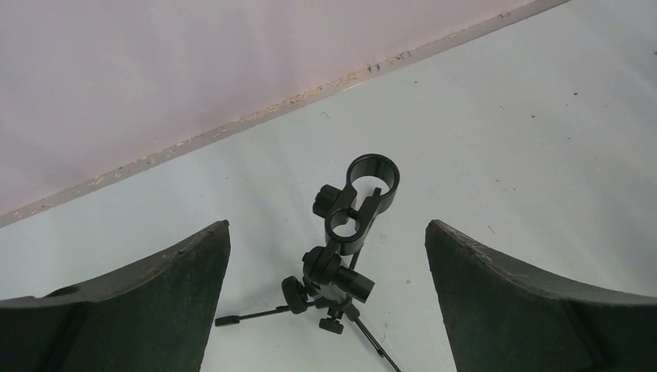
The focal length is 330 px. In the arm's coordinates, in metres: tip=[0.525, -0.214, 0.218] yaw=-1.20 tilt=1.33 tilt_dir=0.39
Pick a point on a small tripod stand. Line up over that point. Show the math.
Small tripod stand: at (331, 283)
Going straight down, the gripper lands at: (329, 237)
Offset right in the image ~ 0.000 m
Offset up in the image ~ -0.020 m
Image right, in the arm's axes = (cos(yaw), sin(yaw)) = (cos(-1.20), sin(-1.20)) = (0.362, -0.932)
Image up, in the arm's axes = (-sin(yaw), cos(yaw)) = (0.932, 0.362)
Move = offset right * image right + offset up * image up = 0.000 * (0.362, -0.932) + (-0.020) * (0.932, 0.362) = (-0.019, -0.007) m
Target = tip + move = (0.525, -0.214) + (-0.019, -0.007) = (0.506, -0.221) m
Distance to move = sqrt((-0.019)**2 + (-0.007)**2) = 0.02025 m
Already lined up (within 0.02 m)? 0.02025 >= 0.02, so no
